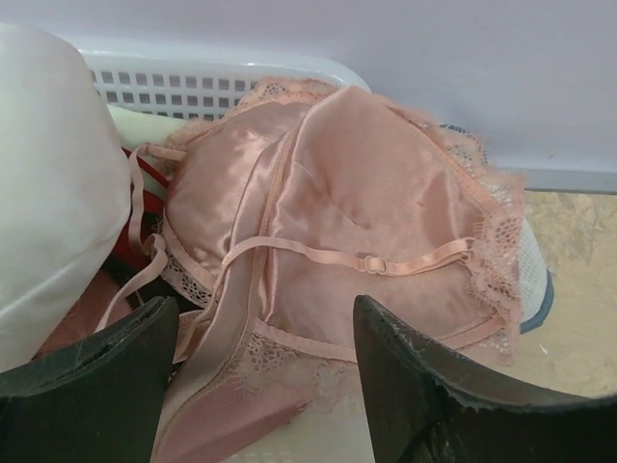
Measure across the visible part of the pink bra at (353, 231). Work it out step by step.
Actual size ≈ 16.6 cm
Endpoints: (180, 291), (515, 175)
Apparent size = √((515 − 180)² + (291 − 175)²) = 355 px
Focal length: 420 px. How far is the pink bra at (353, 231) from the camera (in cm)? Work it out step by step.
Distance from the camera = focal length × actual size ÷ apparent size = 420 × 16.6 ÷ 355 = 19.6 cm
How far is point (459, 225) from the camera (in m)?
0.19
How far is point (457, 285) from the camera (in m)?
0.18
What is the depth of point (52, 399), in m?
0.07
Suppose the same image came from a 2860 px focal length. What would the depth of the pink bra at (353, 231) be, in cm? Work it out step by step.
Distance from the camera = focal length × actual size ÷ apparent size = 2860 × 16.6 ÷ 355 = 133.7 cm
